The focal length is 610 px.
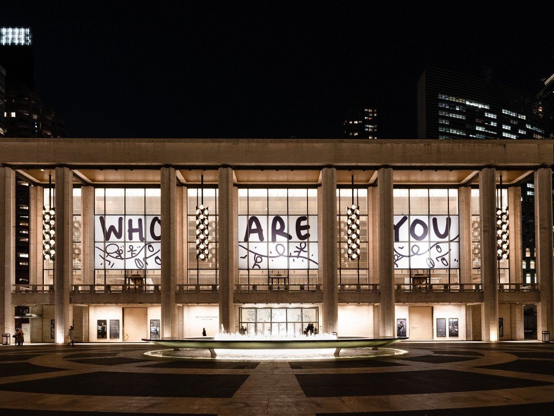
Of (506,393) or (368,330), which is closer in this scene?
(506,393)

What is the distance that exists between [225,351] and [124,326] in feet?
74.7

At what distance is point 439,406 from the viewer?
16611 millimetres

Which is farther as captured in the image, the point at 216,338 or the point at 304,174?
the point at 304,174

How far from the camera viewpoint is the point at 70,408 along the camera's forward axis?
1682 cm

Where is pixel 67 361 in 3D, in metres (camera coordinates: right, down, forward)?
(-11.18, 8.18, 32.65)

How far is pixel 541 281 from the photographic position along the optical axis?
178 feet

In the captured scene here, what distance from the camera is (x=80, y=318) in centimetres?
5602

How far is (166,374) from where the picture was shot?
83.4ft

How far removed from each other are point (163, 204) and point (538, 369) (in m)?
35.1

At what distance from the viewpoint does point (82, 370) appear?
2742cm

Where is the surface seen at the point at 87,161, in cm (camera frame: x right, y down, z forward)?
(-1663, -410, 5372)

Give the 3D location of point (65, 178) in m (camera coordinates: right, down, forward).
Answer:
(-18.52, -2.59, 53.50)

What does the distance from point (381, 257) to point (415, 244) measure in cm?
847

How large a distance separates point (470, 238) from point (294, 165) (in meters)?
19.8

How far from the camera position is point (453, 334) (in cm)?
5789

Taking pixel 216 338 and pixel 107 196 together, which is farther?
pixel 107 196

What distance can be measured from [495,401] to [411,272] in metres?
44.0

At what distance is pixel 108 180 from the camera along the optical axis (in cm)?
5988

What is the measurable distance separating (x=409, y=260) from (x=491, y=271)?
904cm

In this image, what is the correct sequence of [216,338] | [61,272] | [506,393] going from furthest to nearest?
1. [61,272]
2. [216,338]
3. [506,393]

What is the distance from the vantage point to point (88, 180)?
59534 mm

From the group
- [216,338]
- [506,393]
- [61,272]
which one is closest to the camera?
[506,393]
